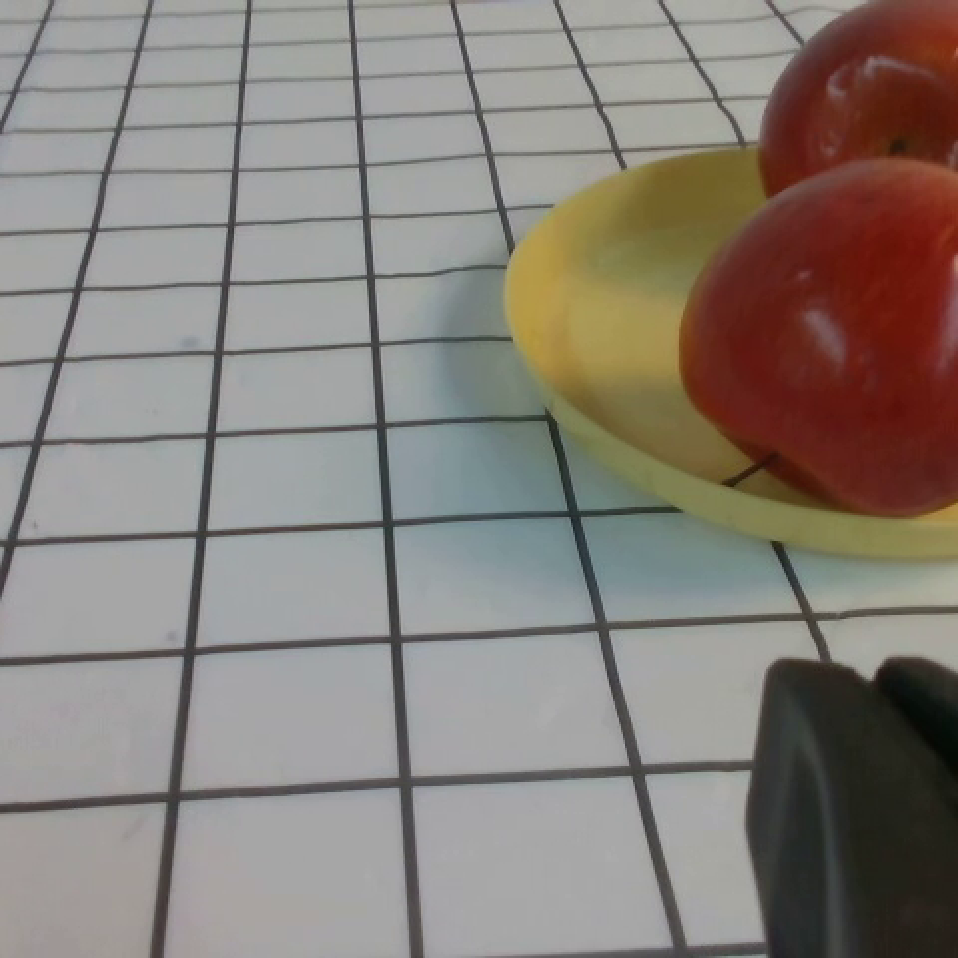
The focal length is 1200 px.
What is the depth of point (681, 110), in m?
0.461
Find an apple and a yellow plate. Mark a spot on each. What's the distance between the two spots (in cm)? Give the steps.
Apple: pixel (859, 334), depth ~ 24.5 cm
Yellow plate: pixel (601, 274), depth ~ 37.2 cm
Offset in the image plane ~ 4.6 cm
Depth offset = 37.2 - 24.5 = 12.7 cm
Straight-line distance = sqrt(offset in the image plane**2 + depth offset**2) = sqrt(4.6**2 + 12.7**2) = 13.5 cm
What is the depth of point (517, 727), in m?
0.253
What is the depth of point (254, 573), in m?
0.289
